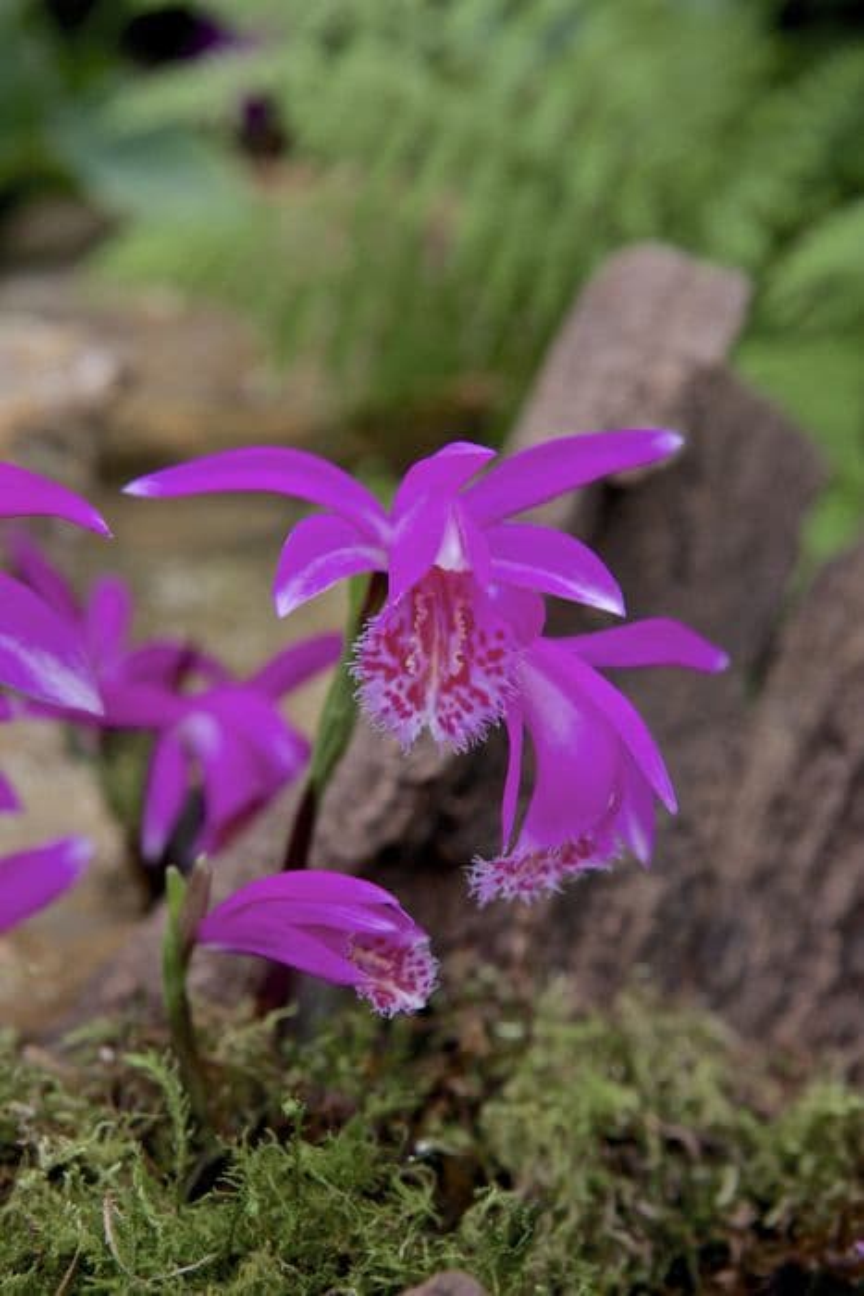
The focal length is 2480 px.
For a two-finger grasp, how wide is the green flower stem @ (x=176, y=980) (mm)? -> 3 mm
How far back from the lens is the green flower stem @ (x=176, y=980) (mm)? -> 370 mm
